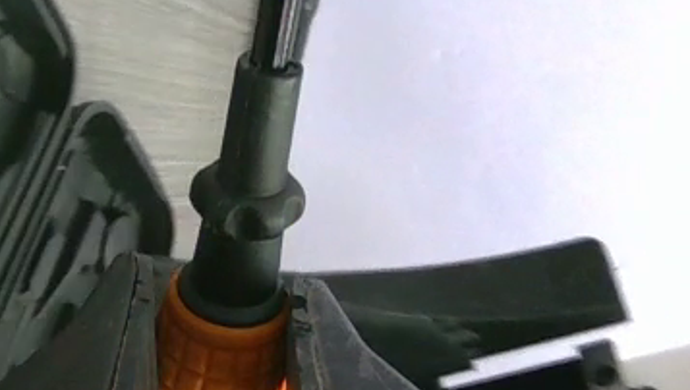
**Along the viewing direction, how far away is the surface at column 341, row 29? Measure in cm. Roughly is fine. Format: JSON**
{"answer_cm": 78}

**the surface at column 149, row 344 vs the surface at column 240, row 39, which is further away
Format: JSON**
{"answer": "surface at column 240, row 39"}

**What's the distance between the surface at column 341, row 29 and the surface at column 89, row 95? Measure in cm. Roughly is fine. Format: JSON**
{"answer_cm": 38}

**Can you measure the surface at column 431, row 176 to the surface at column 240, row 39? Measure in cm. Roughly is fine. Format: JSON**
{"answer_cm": 23}

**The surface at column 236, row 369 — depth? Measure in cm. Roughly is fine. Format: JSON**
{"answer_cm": 13}

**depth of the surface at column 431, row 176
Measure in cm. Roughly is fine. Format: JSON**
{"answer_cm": 77}

